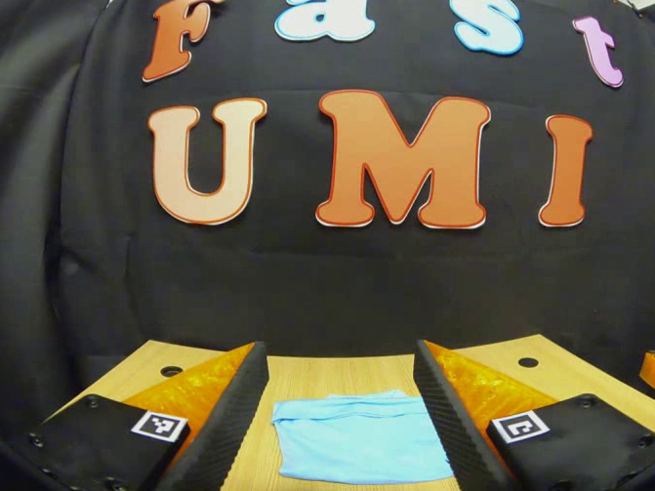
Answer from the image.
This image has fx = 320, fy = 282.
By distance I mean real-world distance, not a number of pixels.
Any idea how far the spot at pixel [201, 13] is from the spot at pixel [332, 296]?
About 81.0 centimeters.
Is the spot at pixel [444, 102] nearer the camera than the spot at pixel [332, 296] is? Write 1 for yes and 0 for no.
1
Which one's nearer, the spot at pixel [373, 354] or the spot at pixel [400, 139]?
The spot at pixel [400, 139].
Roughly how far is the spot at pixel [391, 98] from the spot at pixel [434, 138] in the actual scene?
About 11.9 centimeters.
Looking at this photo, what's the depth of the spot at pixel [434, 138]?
About 52.8 centimeters.
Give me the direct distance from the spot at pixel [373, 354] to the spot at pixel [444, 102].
About 67.2 centimeters.
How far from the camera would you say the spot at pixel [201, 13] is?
About 47.8 centimeters.
